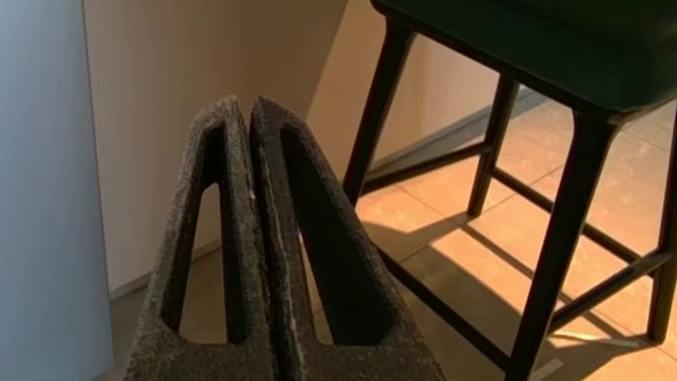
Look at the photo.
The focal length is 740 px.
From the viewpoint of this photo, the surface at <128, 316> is 120cm away.
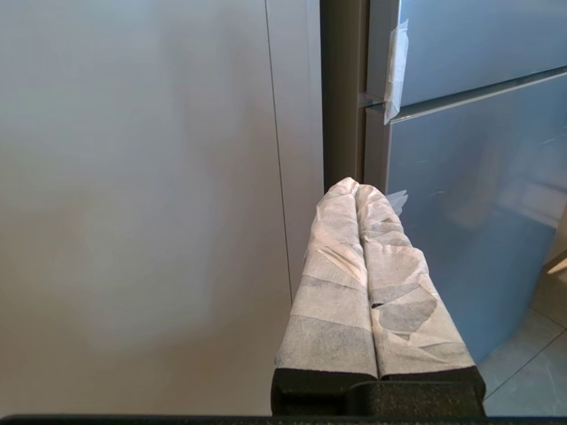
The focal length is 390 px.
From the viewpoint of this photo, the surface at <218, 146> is 45cm away.
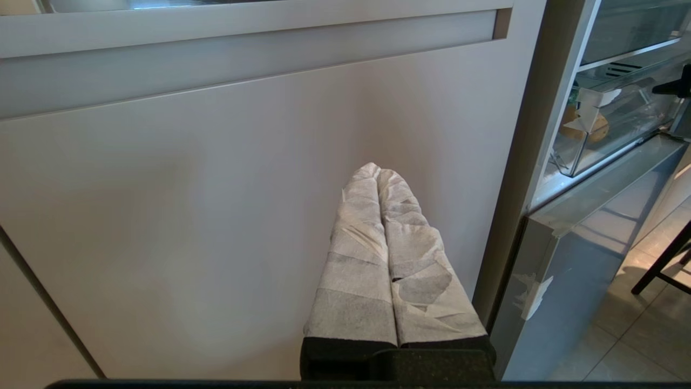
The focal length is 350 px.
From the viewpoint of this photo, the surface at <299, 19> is 25cm away.
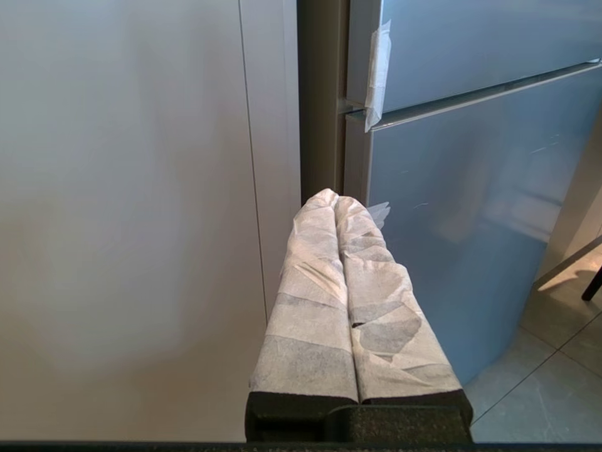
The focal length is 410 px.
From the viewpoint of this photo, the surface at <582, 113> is 76cm away.
